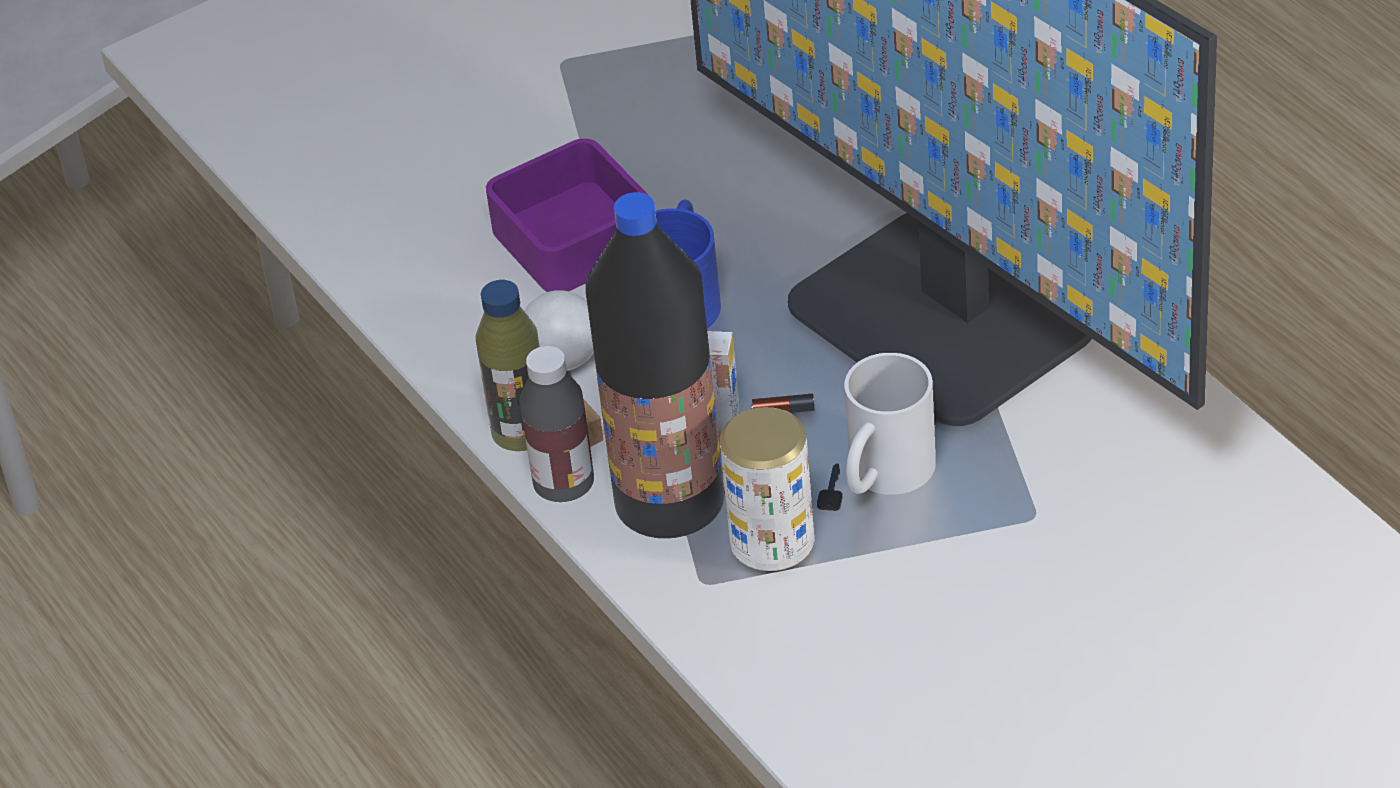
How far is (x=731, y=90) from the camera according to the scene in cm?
298.8

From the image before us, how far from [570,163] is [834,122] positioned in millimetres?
282

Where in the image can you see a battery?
(787, 403)

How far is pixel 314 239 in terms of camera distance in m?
3.05

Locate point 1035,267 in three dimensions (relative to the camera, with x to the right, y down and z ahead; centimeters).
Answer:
(26.3, -9.9, 275.5)

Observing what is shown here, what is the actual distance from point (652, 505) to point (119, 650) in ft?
3.62

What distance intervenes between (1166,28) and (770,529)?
1.671ft

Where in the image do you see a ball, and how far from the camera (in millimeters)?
[563,325], 2865 millimeters

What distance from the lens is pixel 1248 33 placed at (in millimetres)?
4243

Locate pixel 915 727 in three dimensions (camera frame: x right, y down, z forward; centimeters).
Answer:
(16.0, 24.8, 261.2)

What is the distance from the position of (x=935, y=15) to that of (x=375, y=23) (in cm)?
75.6

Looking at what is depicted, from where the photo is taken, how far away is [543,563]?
3711mm

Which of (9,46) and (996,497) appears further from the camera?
(9,46)

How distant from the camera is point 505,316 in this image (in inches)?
108.58

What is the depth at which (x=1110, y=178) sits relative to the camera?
8.559ft

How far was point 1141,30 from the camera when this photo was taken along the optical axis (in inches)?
97.73

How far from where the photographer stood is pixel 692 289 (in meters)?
2.62

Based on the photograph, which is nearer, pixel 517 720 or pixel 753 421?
pixel 753 421
